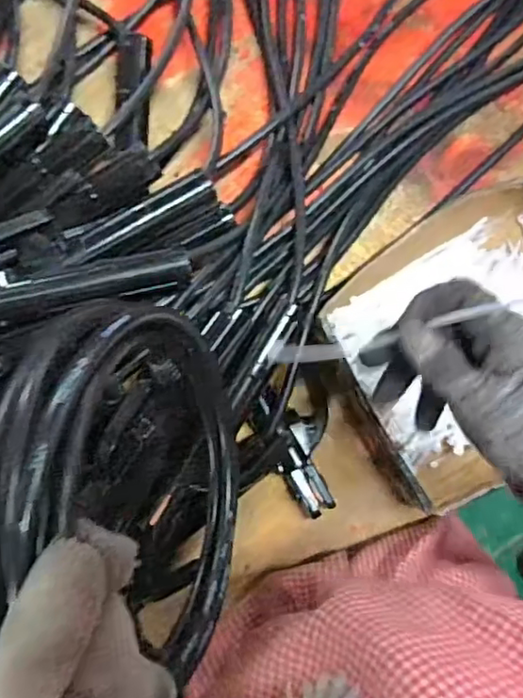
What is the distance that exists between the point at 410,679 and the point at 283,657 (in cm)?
7.7

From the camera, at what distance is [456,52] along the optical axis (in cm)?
55.3

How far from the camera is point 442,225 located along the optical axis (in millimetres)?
500

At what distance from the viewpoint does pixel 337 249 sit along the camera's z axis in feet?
1.657

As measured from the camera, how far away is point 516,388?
30.2cm

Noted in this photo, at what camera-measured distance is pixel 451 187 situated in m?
0.542

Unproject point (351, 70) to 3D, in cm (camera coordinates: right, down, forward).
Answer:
(8.1, -24.4, 54.8)

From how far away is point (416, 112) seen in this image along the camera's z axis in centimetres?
54.6

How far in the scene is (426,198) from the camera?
1.788ft

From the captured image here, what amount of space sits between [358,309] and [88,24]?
0.341 meters

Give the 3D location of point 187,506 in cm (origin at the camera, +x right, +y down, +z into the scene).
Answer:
(-5.1, 11.2, 45.6)

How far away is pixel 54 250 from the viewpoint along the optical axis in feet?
1.491

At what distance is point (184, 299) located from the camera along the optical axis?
0.471 m

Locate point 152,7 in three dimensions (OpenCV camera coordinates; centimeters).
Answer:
(-9.3, -30.1, 56.1)
